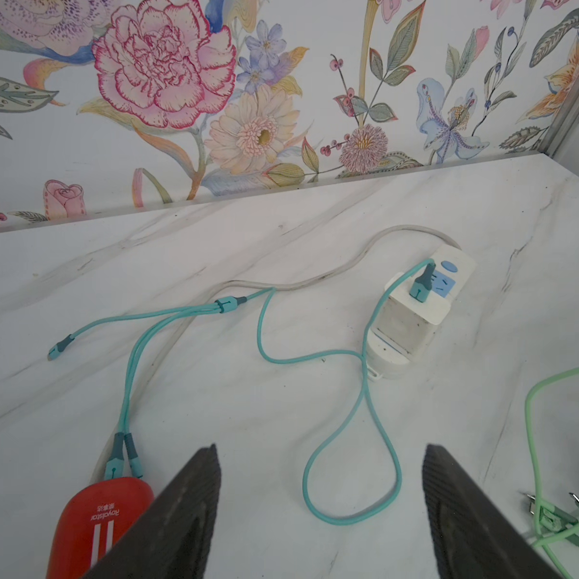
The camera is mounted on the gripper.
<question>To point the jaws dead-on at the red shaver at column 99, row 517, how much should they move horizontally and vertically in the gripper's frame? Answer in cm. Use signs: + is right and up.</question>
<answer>-13.6, -12.1</answer>
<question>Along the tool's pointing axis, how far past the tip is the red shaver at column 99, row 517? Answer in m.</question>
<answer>0.054</answer>
